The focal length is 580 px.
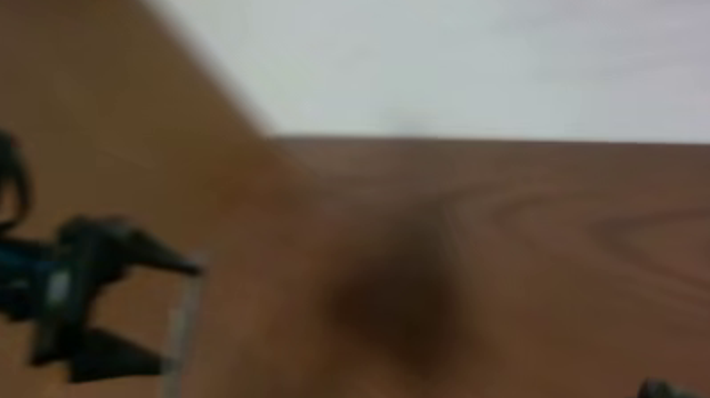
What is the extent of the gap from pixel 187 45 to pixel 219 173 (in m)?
0.23

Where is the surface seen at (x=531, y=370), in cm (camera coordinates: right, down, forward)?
(13.6, 13.3, 44.7)

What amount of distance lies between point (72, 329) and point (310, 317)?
11.79 inches

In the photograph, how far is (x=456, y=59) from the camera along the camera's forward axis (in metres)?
0.62

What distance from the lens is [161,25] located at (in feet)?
3.11

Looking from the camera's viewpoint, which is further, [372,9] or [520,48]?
[372,9]

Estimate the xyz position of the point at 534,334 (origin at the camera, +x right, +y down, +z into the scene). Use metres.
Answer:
(0.144, 0.110, 0.469)

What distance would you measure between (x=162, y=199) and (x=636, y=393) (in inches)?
31.26

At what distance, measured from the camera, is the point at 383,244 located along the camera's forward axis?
66.3cm

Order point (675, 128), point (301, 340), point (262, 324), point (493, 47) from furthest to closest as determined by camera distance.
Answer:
point (262, 324) > point (301, 340) > point (493, 47) > point (675, 128)

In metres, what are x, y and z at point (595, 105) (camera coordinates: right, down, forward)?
(0.219, -0.085, 0.550)

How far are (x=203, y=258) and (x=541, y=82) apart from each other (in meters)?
0.56

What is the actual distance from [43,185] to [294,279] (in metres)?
0.45

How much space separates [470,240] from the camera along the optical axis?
588 millimetres

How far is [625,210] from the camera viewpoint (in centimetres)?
50.7

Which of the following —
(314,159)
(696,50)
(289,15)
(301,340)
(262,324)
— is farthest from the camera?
(314,159)

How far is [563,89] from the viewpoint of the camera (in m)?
0.56

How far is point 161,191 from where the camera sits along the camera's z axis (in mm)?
974

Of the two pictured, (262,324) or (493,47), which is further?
(262,324)

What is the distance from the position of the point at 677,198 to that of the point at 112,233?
0.44m

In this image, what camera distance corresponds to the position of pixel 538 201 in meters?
0.57

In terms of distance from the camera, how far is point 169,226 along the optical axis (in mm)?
990

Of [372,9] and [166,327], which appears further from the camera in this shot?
[166,327]
